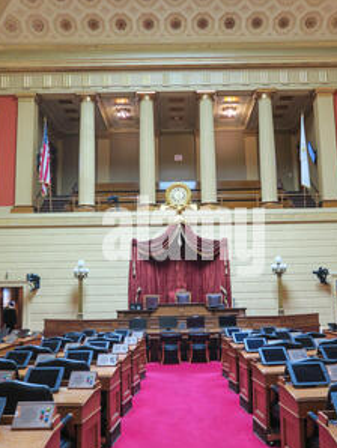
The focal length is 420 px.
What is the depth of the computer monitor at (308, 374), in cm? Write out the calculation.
Opposite edges: (287, 372), (327, 373)
Actual size: about 33.1 cm
Size in the image = sqrt((327 - 287)^2 + (373 - 372)^2) = 40 px
Depth = focal length * actual size / size in the image = 420 * 33.1 / 40 = 347.6 cm
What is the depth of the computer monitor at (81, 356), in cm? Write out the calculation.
Opposite edges: (67, 351), (93, 358)
Actual size: about 30.5 cm
Size in the image = sqrt((93 - 67)^2 + (358 - 351)^2) = 27 px
Depth = focal length * actual size / size in the image = 420 * 30.5 / 27 = 474.4 cm
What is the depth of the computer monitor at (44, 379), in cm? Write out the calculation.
Opposite edges: (23, 379), (63, 379)
Actual size: about 32.9 cm
Size in the image = 63 - 23 = 40 px
Depth = focal length * actual size / size in the image = 420 * 32.9 / 40 = 345.4 cm
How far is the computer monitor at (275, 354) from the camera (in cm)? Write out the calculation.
Opposite edges: (259, 355), (286, 355)
Actual size: about 29.5 cm
Size in the image = 286 - 259 = 27 px
Depth = focal length * actual size / size in the image = 420 * 29.5 / 27 = 458.9 cm
